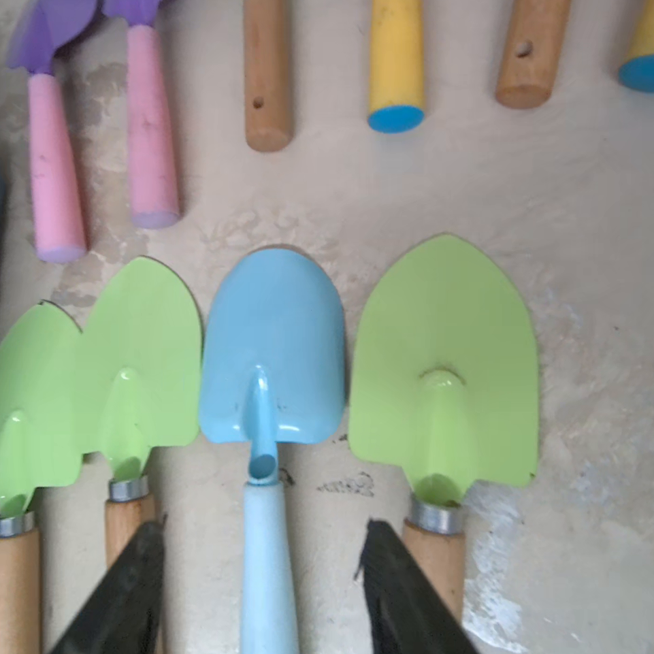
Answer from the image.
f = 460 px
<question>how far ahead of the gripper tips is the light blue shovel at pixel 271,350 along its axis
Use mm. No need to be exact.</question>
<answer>110 mm</answer>
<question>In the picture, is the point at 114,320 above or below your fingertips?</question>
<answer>Above</answer>
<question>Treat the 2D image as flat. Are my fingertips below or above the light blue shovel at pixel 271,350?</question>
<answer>Below</answer>
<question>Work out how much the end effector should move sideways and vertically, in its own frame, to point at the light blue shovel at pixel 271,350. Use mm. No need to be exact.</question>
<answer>Right: 2 mm, down: 24 mm</answer>
